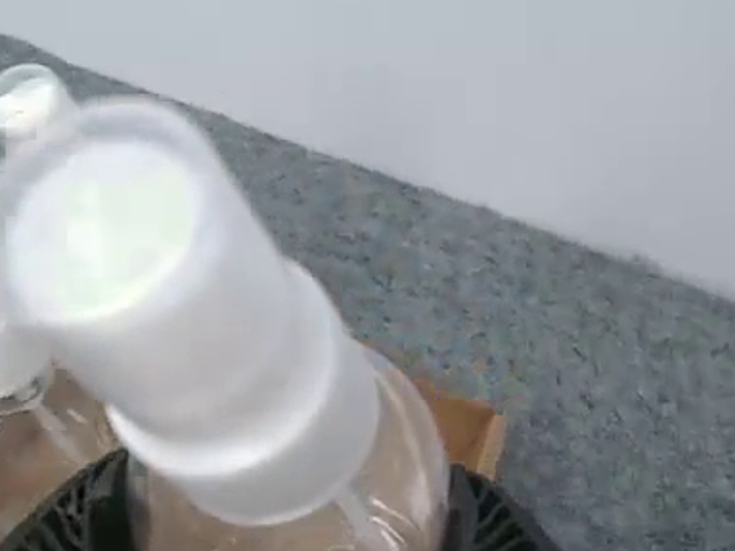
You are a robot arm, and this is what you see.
How much distance separates the camera from point (x=328, y=50)? Tell me briefly.
Answer: The distance from the camera to point (x=328, y=50) is 39 centimeters.
Can you tell if point (x=615, y=215) is more than 70 centimeters away from the camera?
Answer: No
Judging from the image, how far is point (x=711, y=381) from point (x=651, y=58)? Tell me briefly.
Answer: Straight-line distance, point (x=711, y=381) to point (x=651, y=58): 13 centimeters.
How far away from the viewer does point (x=523, y=479) sit? Tell me briefly.
Answer: The camera depth at point (x=523, y=479) is 33 centimeters.
